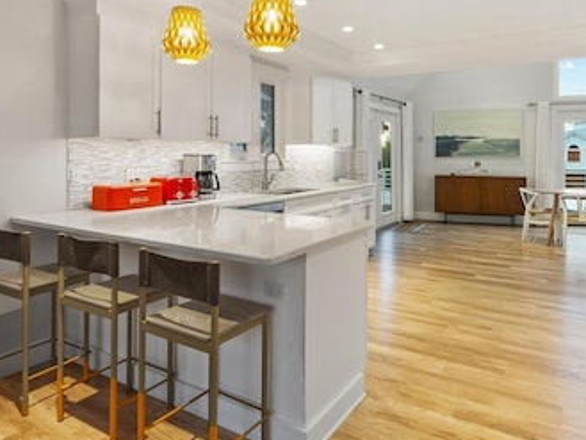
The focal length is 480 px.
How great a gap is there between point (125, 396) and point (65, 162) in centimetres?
150

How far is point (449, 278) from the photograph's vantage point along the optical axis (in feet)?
16.4

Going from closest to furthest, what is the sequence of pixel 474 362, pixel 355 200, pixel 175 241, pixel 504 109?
1. pixel 175 241
2. pixel 474 362
3. pixel 355 200
4. pixel 504 109

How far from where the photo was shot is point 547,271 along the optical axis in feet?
17.3

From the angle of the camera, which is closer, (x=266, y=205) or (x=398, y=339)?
(x=398, y=339)

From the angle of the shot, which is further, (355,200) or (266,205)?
(355,200)

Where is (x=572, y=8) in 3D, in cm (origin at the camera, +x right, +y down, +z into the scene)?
(233, -176, 367)

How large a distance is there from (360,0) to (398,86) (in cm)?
511

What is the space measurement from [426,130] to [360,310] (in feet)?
24.8

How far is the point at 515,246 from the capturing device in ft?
21.9

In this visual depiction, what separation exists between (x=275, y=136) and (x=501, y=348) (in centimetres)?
301

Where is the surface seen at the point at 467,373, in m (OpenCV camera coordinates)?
(1.03, 0.88, 2.89)

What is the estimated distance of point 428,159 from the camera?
939cm

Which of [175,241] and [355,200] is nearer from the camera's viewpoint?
[175,241]

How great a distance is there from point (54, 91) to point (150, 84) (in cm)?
61

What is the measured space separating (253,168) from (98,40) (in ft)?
7.50

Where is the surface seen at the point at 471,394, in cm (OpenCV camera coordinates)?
(96, 92, 265)

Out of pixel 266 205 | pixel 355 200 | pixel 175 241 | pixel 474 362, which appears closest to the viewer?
pixel 175 241

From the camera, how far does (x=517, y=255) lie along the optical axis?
20.0 ft

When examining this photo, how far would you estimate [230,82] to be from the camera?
4081 mm

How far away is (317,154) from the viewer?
19.9ft

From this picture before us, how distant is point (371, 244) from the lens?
628cm

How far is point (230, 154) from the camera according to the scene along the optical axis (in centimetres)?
470
